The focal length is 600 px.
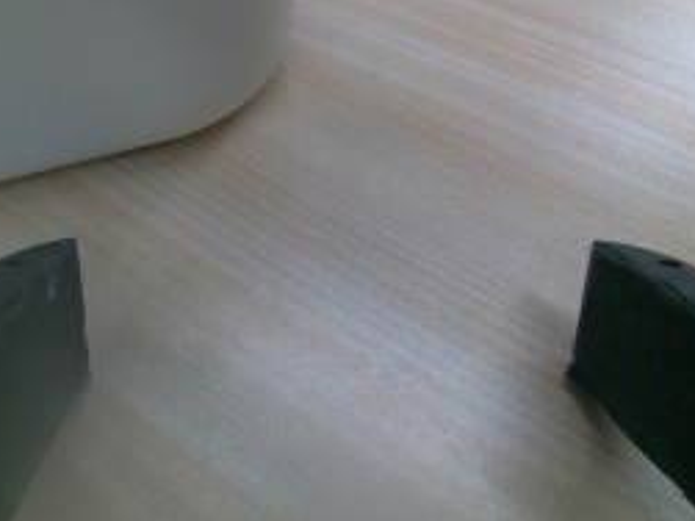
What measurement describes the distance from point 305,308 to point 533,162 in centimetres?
5.6

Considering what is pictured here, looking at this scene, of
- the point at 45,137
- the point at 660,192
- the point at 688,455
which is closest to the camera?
the point at 688,455

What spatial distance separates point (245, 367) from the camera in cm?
10.2

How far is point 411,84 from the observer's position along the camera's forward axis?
0.434 feet

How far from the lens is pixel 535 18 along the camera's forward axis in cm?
14.4

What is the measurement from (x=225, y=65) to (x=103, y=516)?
77 mm

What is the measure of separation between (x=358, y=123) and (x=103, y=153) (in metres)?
0.052

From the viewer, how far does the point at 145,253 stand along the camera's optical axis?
109mm

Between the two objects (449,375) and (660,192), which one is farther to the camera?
(660,192)

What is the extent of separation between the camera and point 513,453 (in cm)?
10.1

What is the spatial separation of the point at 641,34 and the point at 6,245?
0.476 feet

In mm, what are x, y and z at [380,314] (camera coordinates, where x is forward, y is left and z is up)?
(109, -5, -9)

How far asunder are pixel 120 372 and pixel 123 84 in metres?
0.048

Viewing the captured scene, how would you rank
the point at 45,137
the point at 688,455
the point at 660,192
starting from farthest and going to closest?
the point at 660,192 > the point at 45,137 > the point at 688,455

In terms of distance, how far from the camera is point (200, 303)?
0.347 feet

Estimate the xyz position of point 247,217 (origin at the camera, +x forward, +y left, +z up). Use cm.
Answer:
(11.4, 1.9, 0.8)

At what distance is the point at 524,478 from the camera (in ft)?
0.326

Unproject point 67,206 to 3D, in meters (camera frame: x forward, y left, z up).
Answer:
(0.111, 0.054, 0.010)

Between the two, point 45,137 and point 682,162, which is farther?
point 682,162

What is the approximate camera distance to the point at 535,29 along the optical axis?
0.143 m

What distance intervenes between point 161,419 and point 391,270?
0.048 m

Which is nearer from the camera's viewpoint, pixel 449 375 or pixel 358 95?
pixel 449 375

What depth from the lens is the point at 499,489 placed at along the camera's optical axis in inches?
3.86
